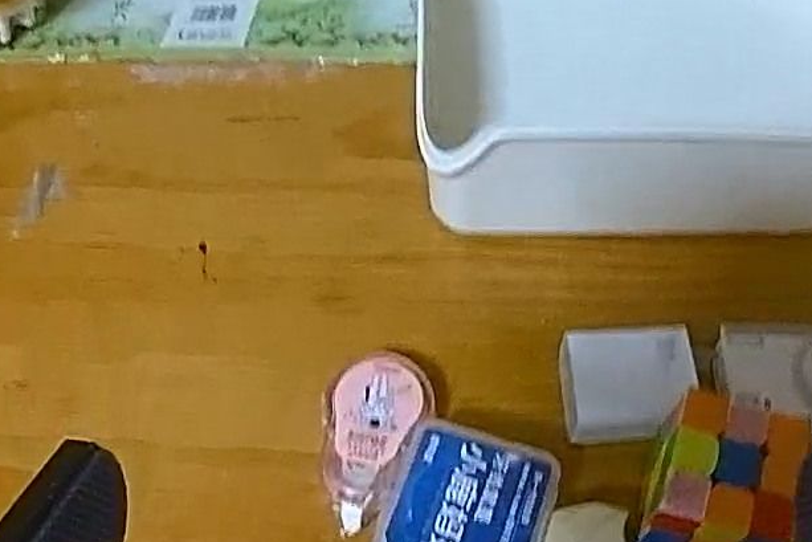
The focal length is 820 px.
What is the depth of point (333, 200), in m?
0.429
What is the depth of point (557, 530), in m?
0.294
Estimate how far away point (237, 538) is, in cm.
31.3
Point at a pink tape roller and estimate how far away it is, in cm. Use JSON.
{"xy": [375, 415], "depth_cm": 33.3}
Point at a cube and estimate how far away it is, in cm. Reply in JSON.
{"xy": [722, 476], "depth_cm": 28.0}
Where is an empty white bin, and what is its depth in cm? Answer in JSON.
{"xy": [697, 52], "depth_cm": 51.4}
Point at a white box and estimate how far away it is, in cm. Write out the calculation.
Position in the image: (625, 379)
Edges: (626, 328), (630, 441)
Size in pixels = √((630 - 626)² + (441 - 328)²) = 113 px
True size ≈ 4.9 cm
Depth = focal length × true size / size in pixels = 820 × 4.9 / 113 = 35.6 cm
